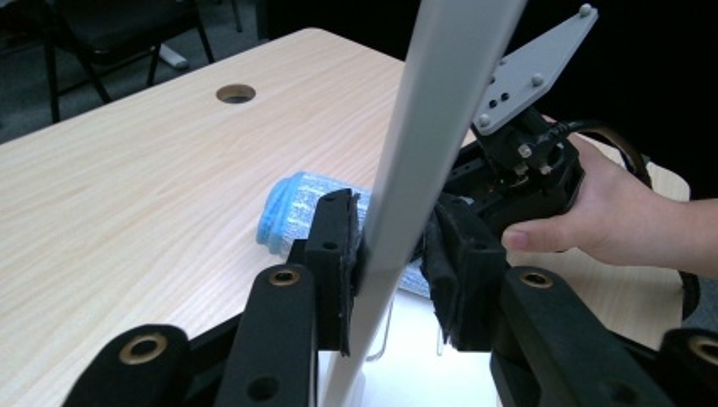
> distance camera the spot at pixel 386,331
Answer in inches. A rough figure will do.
10 inches
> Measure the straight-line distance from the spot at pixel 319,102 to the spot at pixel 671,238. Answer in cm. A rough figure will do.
38 centimeters
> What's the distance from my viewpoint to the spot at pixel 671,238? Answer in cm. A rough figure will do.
23 centimeters
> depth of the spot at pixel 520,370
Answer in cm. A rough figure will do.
7 centimeters
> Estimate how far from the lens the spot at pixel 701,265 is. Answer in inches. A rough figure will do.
9 inches
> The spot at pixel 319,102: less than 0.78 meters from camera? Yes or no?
Yes
